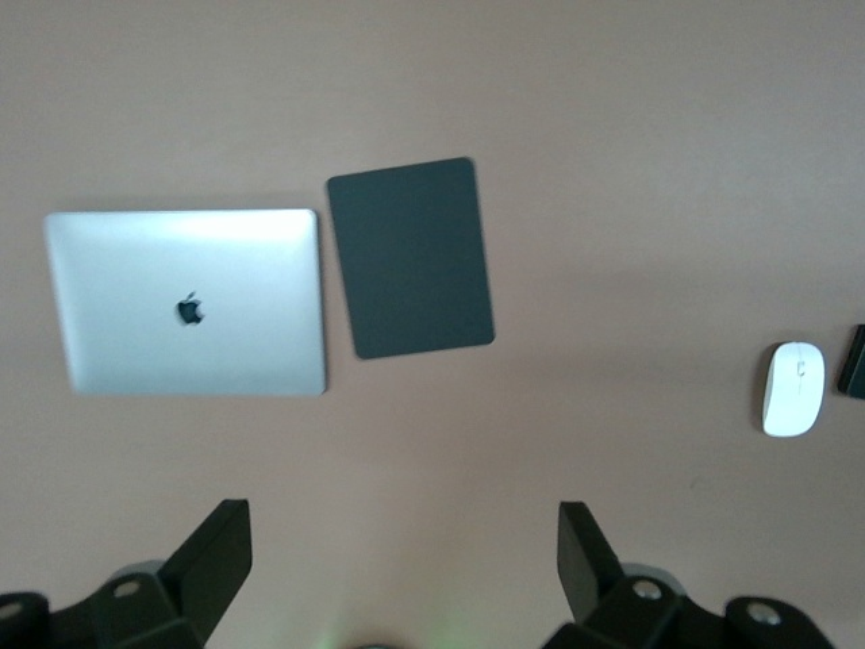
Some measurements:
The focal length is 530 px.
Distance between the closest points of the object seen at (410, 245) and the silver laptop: 17 mm
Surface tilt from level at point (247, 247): 2 deg
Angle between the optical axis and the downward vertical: 11 deg
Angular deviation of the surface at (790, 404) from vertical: 84 deg
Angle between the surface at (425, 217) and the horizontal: 0 deg
